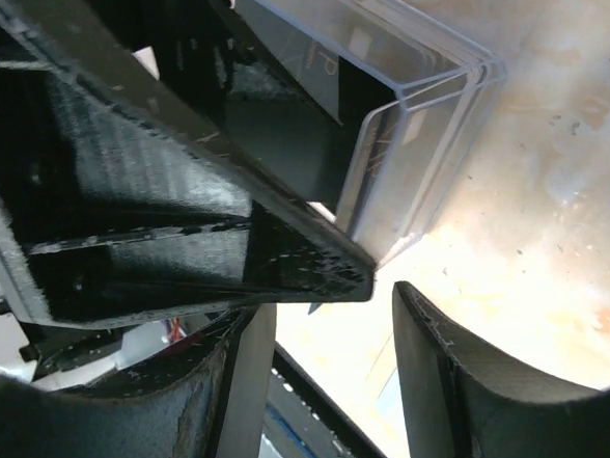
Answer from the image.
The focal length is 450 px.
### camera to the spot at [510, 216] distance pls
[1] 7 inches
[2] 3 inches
[1]

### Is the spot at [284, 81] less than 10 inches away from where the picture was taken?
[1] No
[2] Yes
[2]

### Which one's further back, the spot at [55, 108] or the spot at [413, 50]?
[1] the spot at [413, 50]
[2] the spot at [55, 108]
[1]

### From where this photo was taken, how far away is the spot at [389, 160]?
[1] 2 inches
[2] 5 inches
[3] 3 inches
[2]

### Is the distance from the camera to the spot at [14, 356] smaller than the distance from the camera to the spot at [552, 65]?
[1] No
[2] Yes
[1]

